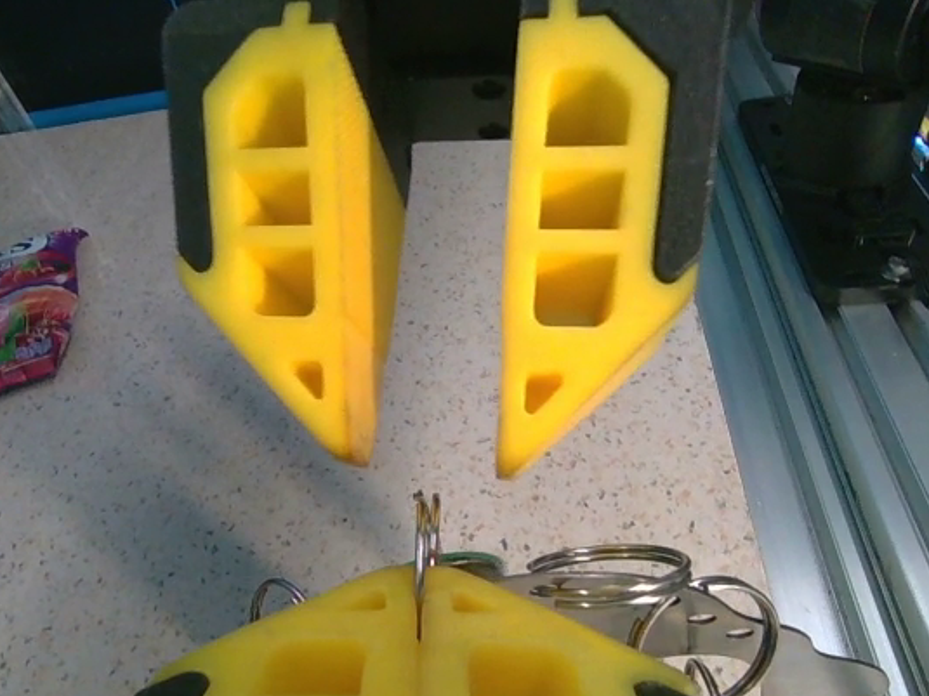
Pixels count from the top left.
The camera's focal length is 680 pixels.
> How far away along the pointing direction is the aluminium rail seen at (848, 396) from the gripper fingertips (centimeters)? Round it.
Around 19 cm forward.
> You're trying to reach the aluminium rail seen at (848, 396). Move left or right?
From what I can see, right.
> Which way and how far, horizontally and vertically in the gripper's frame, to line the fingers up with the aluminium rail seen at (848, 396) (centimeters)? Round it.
Go 19 cm right and 7 cm down.
